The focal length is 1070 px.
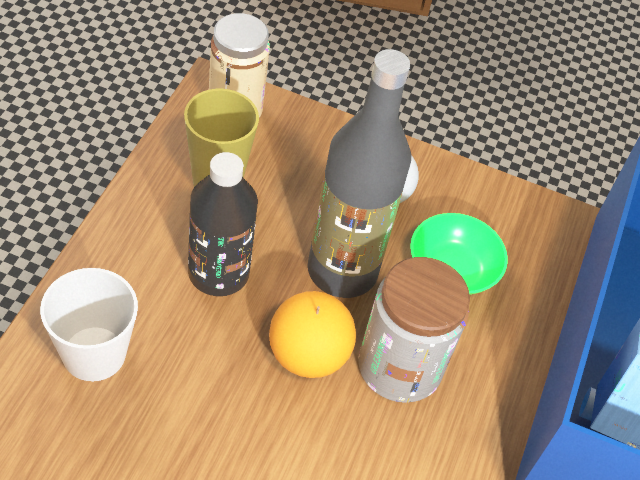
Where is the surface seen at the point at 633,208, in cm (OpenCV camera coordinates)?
(34.5, -3.5, 117.5)

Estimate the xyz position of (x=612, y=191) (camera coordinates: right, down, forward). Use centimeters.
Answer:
(31.5, -5.2, 114.9)

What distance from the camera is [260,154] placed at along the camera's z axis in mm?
1207

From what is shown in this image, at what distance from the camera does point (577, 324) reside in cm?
100.2

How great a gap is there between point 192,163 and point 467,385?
36.6cm

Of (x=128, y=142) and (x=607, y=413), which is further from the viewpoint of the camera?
(x=128, y=142)

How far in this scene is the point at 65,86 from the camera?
2.407 meters

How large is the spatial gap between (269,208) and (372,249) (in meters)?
0.166

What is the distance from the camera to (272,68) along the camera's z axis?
2.519m

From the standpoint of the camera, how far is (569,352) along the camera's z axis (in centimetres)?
98.0

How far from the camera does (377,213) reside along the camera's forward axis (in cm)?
99.4

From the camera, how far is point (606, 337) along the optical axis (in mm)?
1112

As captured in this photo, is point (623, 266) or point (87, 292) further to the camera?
point (623, 266)

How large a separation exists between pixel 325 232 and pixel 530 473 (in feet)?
0.973

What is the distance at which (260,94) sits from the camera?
3.930 ft

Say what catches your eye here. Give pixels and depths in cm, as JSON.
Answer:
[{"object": "jar", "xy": [413, 329], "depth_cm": 93.7}]

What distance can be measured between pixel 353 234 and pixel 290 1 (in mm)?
1753

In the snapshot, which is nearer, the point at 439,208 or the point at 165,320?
the point at 165,320
